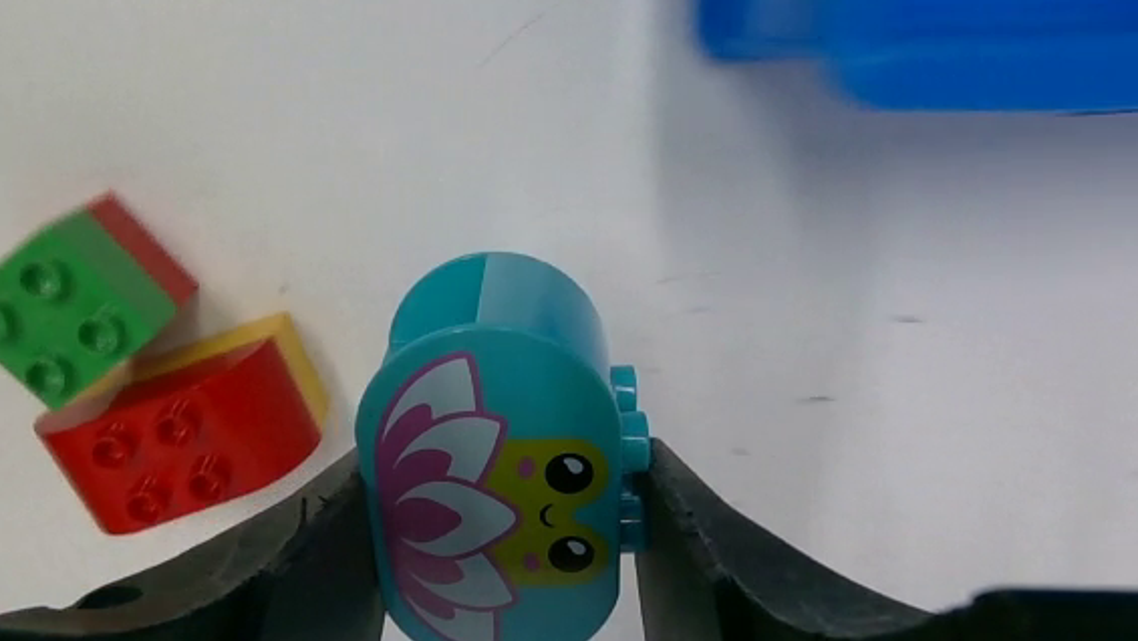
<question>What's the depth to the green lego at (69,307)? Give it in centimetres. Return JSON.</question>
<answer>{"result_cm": 17.1}</answer>
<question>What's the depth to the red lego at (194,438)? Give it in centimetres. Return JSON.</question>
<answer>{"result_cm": 18.3}</answer>
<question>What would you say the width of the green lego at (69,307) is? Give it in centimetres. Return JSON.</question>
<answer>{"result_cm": 3.6}</answer>
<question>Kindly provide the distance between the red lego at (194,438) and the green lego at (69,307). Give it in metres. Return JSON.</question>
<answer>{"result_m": 0.039}</answer>
